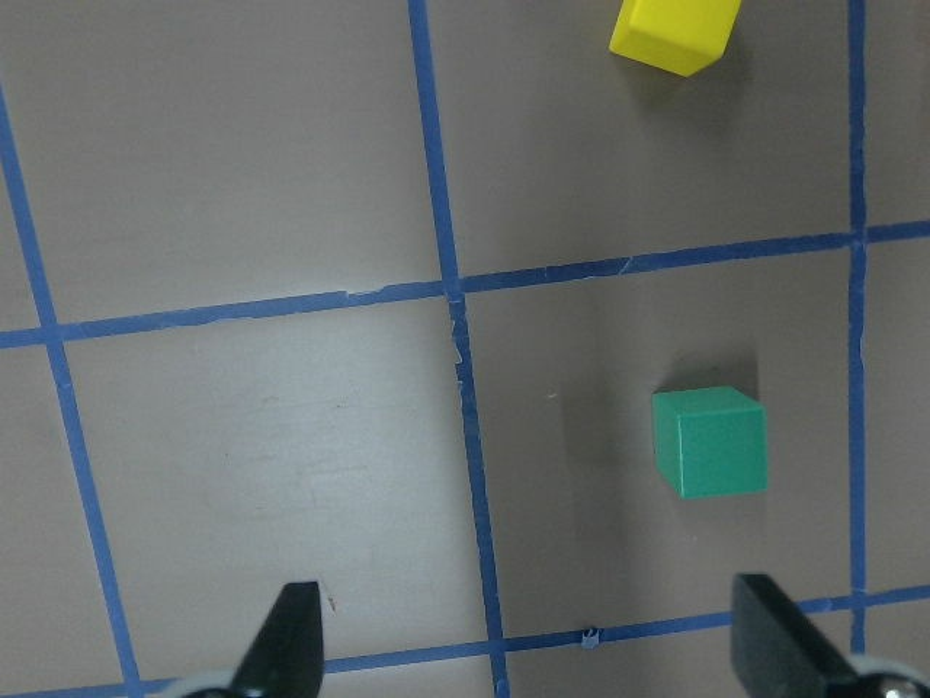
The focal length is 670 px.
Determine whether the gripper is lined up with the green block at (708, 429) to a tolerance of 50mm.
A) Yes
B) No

B

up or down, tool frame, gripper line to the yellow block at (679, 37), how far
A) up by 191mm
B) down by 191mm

A

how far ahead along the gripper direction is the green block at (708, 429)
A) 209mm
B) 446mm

A

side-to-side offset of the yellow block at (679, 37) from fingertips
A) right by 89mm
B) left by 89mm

A

